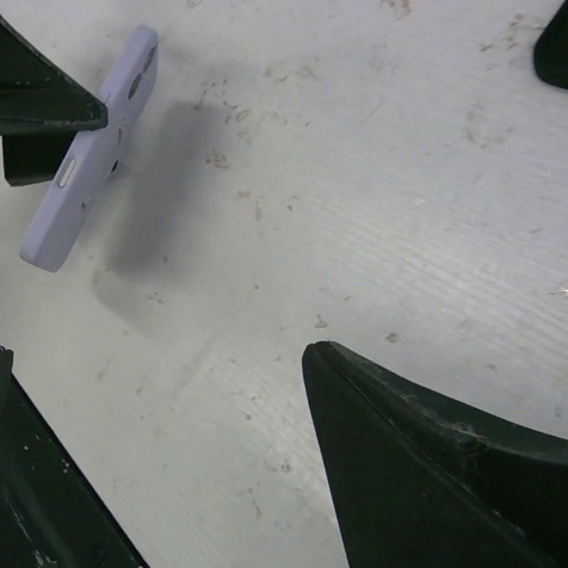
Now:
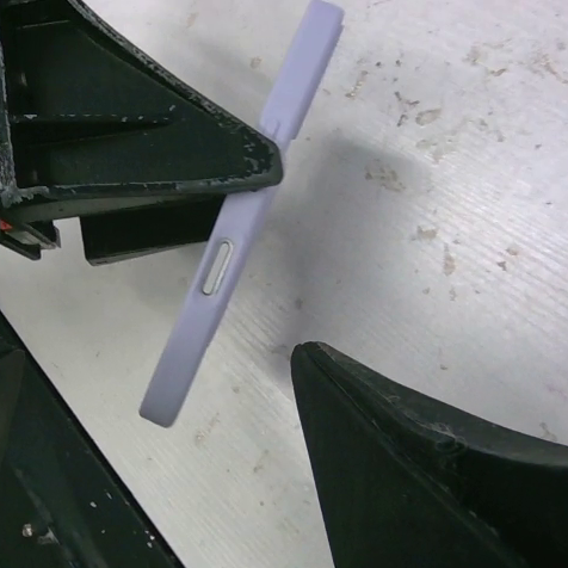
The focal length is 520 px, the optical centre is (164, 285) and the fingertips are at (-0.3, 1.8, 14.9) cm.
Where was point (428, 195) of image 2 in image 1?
[245, 168]
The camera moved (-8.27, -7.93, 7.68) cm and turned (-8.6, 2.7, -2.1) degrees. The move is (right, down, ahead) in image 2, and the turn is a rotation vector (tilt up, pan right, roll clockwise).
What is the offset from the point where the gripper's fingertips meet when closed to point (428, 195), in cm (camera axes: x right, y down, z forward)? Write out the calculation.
In image 1: (245, 168)
Lens distortion: small
Corrected for the turn = (245, 168) rotated by (8.6, -2.7, 2.1) degrees = (229, 86)
Disparity in x = 229 - 428 = -199 px
Pixels from centre = 229 - 164 = 65 px
Depth = (focal length * move right - pixels from centre * move ahead) / disparity = (520 * (-8.27) - 65 * 7.68) / (-199) = (-4300.4 - 499.2) / (-199) = -4799.6 / (-199) = 24.1 cm
Right of the camera: about 12.4 cm
Down from the camera: about -4.2 cm
From the fingertips = (right, down, depth) - fingertips = (12.4, -4.2, 24.1) - (-0.3, 1.8, 14.9) = (12.7, -6.0, 9.2) cm
If I closed now, would that point be between the fingertips? no
